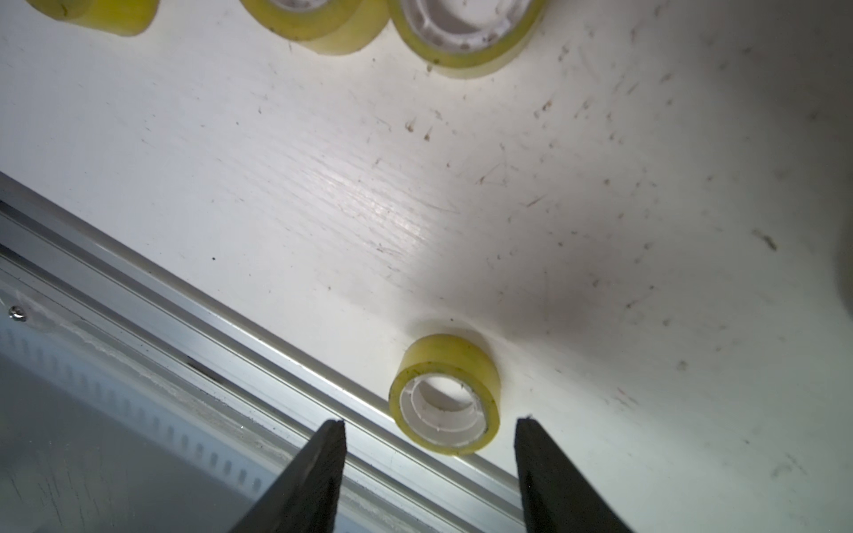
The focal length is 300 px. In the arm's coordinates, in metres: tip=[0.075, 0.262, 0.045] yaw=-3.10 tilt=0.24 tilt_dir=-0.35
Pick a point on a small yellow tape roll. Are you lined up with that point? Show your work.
Small yellow tape roll: pixel (451, 426)
Spot straight below the gripper: (440, 383)
Gap right in the picture: about 0.005 m
Gap up in the picture: about -0.026 m
Picture right, in the arm's axes = (cos(yaw), sin(yaw)) = (cos(-3.10), sin(-3.10)) = (-0.999, -0.042)
Picture up, in the arm's axes = (-sin(yaw), cos(yaw)) = (0.042, -0.999)
Move = gap right * picture right + gap up * picture up = 0.005 * (-0.999, -0.042) + (-0.026) * (0.042, -0.999) = (-0.006, 0.026) m
New position = tip + move = (0.075, 0.262) + (-0.006, 0.026) = (0.069, 0.288) m
Length of the move = sqrt((-0.006)^2 + 0.026^2) = 0.027 m
Lined up (within 0.02 m)? 0.027 >= 0.02, so no
